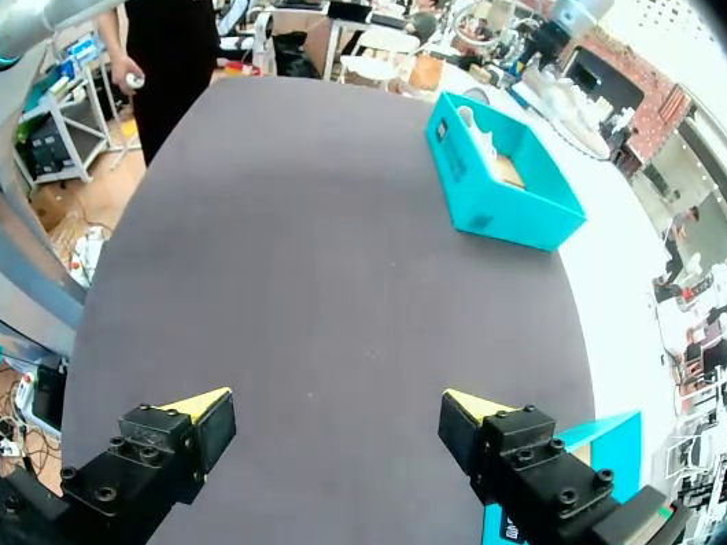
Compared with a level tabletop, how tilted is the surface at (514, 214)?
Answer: 90 deg
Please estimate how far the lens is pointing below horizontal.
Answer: 57 deg
